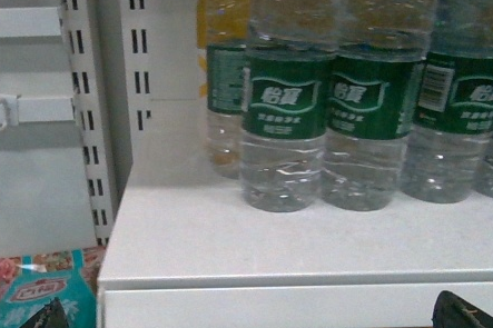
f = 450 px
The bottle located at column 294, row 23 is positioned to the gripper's right.
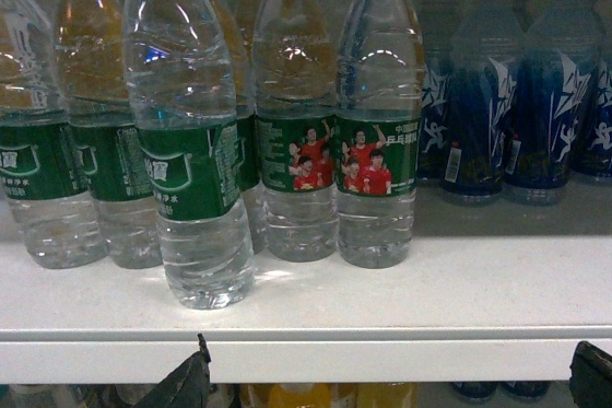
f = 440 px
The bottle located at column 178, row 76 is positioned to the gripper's left.
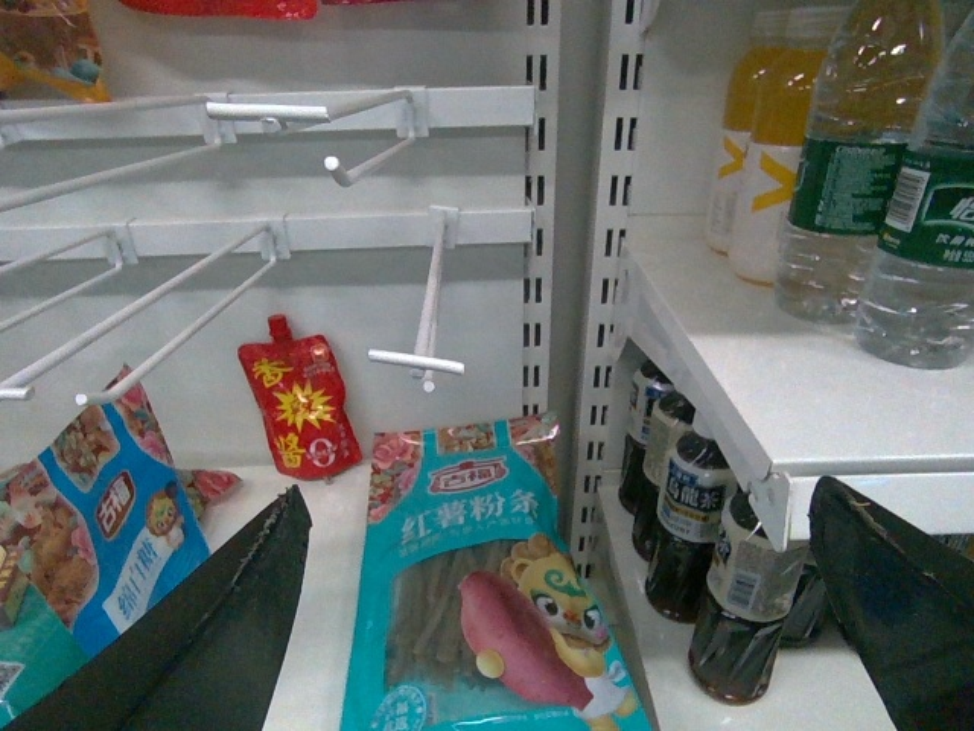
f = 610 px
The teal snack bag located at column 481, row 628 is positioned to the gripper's left.
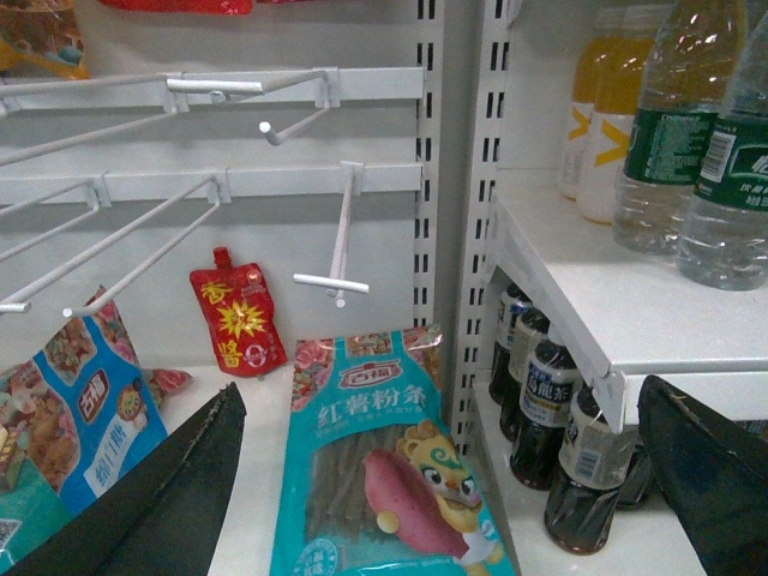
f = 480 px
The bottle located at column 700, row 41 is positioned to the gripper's right.
